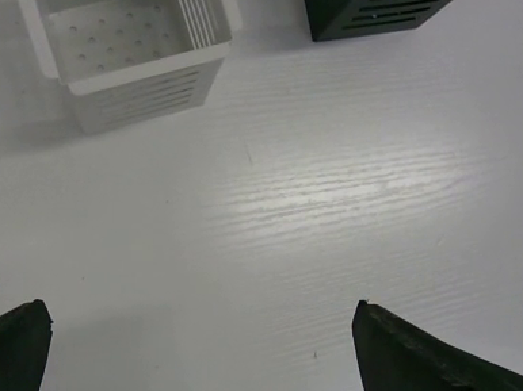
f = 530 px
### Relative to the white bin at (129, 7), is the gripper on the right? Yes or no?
yes

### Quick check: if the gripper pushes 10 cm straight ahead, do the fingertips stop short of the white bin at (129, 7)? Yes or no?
yes

